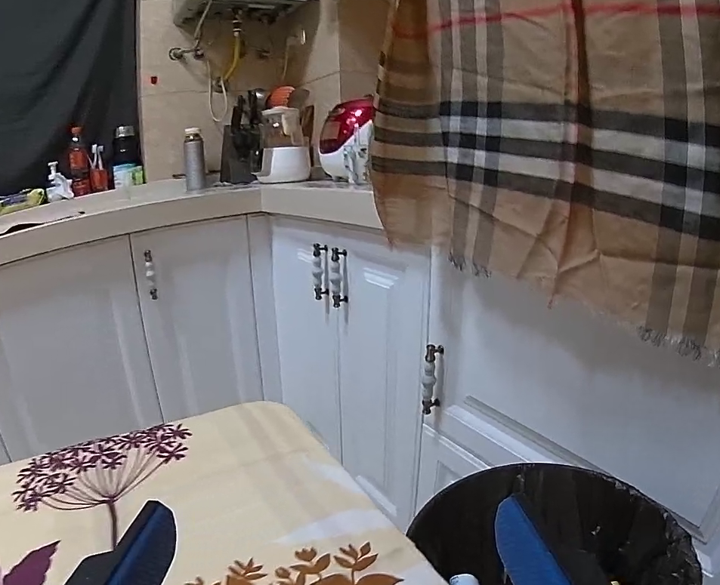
Camera-wise, the point at <170, 322> or the point at <107, 18>, which is closer?
the point at <170, 322>

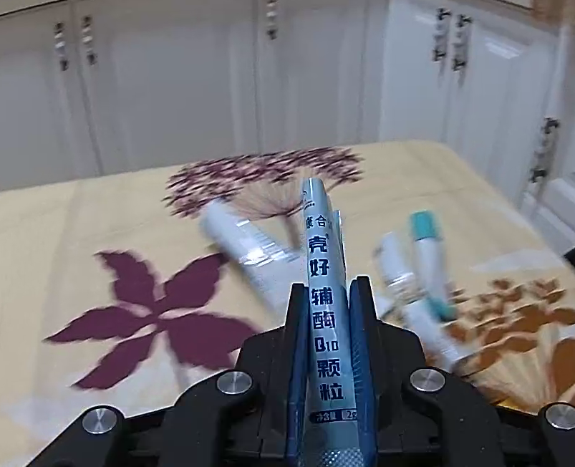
Camera-wise, the point at <340, 193> or the point at <364, 344>, which is closer?
the point at <364, 344>

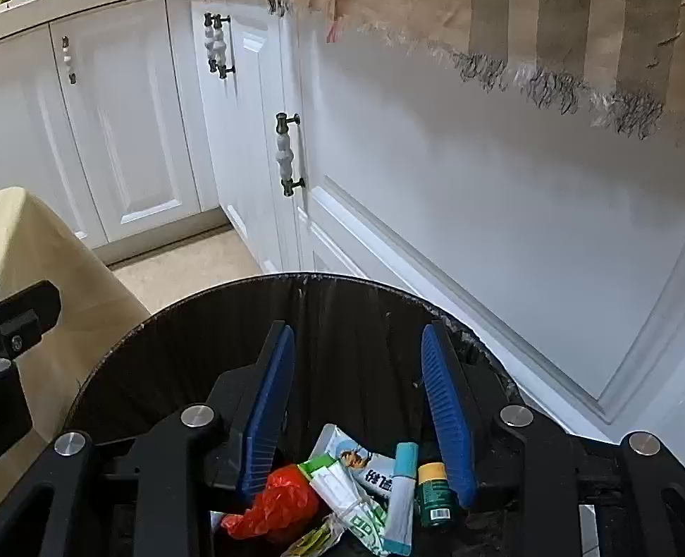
Camera-wise, the point at <414, 283> or the point at <225, 107>, which is closer?
the point at <414, 283>

